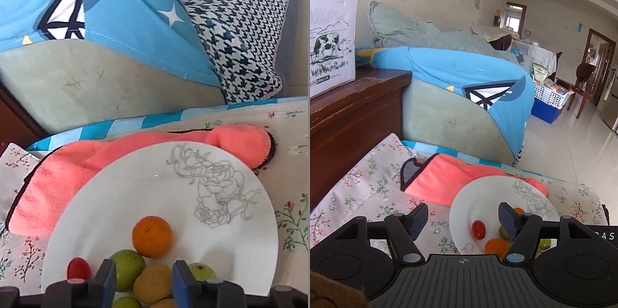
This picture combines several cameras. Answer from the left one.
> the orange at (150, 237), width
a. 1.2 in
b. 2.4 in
a
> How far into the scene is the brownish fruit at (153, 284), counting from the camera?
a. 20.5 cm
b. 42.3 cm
a
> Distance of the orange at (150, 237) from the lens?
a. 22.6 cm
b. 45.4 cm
a
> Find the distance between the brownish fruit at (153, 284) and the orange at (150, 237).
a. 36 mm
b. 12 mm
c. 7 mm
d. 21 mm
a
